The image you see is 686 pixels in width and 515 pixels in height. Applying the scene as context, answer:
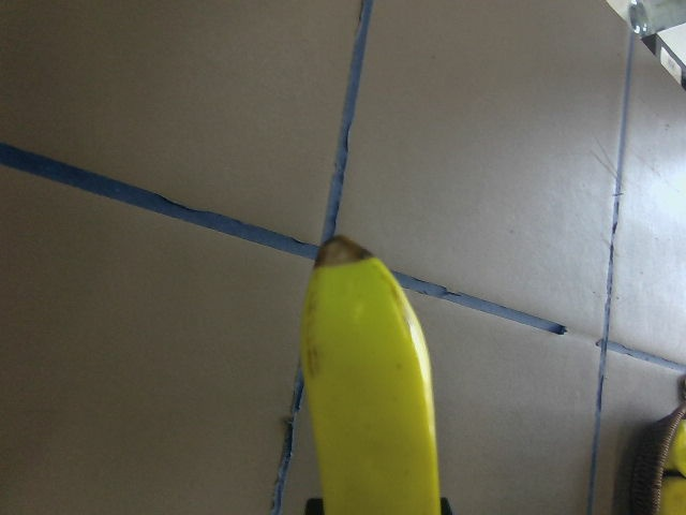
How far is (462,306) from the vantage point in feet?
1.394

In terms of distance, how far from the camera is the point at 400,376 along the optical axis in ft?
0.396

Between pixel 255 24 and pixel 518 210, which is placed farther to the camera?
pixel 518 210

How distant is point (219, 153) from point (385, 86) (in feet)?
0.490

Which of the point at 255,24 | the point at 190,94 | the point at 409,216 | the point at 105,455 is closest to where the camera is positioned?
the point at 105,455

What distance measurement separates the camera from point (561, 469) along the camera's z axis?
508 millimetres

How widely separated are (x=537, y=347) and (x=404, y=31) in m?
0.316

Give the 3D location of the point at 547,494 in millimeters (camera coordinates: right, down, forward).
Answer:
(202, 232, 493)

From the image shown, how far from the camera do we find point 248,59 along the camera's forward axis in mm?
311

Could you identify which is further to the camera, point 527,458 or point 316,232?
point 527,458

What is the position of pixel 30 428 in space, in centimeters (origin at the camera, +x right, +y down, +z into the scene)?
(-15.0, 8.1, 23.8)

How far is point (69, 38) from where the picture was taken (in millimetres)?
252

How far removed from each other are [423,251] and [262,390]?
0.169 metres

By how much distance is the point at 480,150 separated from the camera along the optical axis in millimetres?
444

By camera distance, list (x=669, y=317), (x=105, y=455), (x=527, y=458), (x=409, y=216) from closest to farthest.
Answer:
(x=105, y=455), (x=409, y=216), (x=527, y=458), (x=669, y=317)

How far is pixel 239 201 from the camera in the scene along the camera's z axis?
0.305m

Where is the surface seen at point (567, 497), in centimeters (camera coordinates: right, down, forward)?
(23.1, 24.5, 51.3)

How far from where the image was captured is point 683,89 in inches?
28.93

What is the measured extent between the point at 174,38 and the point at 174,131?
5.4 centimetres

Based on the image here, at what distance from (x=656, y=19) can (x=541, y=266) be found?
2.081 ft

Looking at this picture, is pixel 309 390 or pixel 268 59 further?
pixel 268 59

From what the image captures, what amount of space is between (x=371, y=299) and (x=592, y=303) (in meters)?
0.508

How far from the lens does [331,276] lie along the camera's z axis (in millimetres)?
132
